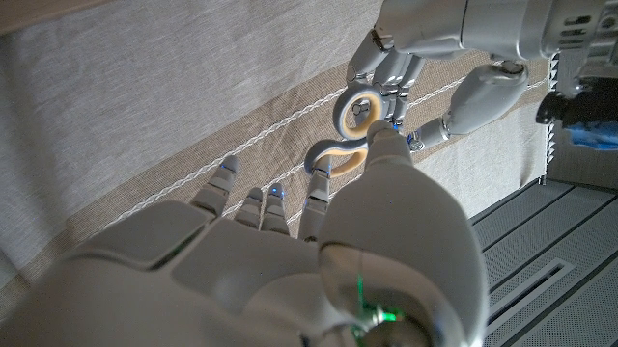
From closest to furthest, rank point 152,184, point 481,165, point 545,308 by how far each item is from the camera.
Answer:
point 152,184 < point 481,165 < point 545,308

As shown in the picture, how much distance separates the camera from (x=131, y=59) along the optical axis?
0.396 meters

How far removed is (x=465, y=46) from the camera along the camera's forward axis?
0.447ft

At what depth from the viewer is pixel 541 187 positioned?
169.6cm

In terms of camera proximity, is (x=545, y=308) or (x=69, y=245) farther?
(x=545, y=308)

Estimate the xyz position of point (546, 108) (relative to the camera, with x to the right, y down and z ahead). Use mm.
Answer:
(137, -39, 126)

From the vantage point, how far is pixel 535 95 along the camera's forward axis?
70.4 centimetres

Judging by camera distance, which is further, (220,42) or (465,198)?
(465,198)

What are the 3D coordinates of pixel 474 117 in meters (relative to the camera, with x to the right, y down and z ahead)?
(0.140, -0.051, 0.186)

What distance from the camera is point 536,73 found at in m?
0.680

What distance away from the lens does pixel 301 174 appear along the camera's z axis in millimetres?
553

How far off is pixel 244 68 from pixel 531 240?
1.863 m

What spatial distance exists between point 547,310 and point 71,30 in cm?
187.5

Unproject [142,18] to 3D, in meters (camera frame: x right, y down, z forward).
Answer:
(-0.309, -0.271, 0.388)

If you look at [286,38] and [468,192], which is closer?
[286,38]

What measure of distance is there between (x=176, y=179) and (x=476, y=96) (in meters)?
0.525

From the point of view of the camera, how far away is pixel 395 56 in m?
0.191

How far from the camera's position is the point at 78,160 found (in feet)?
1.328

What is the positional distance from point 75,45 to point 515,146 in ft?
3.852

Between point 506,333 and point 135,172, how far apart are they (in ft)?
5.165

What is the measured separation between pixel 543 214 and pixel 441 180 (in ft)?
4.698

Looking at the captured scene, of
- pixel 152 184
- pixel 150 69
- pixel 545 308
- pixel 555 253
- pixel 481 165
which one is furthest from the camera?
pixel 555 253

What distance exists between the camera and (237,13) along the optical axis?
0.431 meters
